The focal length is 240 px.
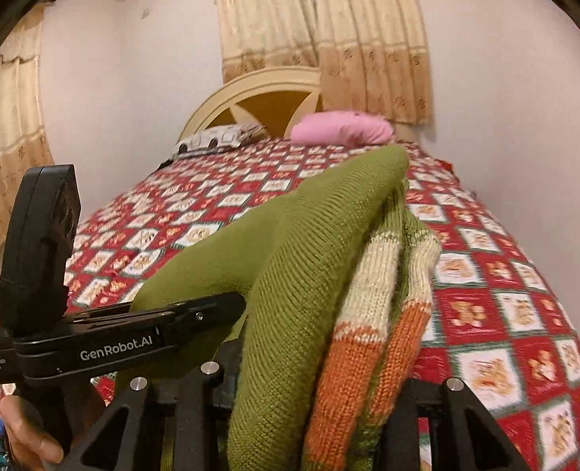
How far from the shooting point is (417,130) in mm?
1488

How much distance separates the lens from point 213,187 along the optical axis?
2.609ft

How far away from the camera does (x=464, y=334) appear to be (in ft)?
0.69

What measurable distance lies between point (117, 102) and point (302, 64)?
1.67m

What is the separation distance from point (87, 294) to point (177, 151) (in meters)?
1.46

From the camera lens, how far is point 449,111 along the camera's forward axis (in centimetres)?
133.5

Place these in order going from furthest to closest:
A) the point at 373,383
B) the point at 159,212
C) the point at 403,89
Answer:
the point at 403,89 → the point at 159,212 → the point at 373,383

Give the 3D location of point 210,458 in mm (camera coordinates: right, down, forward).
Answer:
(-20, 54, 39)

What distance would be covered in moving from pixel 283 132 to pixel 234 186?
110.2 cm

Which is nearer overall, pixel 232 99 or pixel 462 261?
pixel 462 261

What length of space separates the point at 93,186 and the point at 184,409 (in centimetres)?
221.8

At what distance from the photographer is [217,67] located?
152.6 cm

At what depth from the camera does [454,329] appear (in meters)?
0.22

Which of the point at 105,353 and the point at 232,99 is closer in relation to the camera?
the point at 105,353

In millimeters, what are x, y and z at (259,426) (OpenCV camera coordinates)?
(-9, 51, 50)

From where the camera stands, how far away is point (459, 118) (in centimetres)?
133.1

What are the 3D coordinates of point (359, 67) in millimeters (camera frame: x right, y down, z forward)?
(450, -1142, 1311)

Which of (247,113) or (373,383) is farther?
(247,113)

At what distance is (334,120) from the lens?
3.870 ft

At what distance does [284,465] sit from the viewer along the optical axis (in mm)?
46

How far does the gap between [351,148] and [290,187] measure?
23.90 inches

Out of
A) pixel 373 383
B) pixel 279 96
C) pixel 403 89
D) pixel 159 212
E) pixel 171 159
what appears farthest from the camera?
pixel 171 159

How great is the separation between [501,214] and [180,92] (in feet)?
8.70
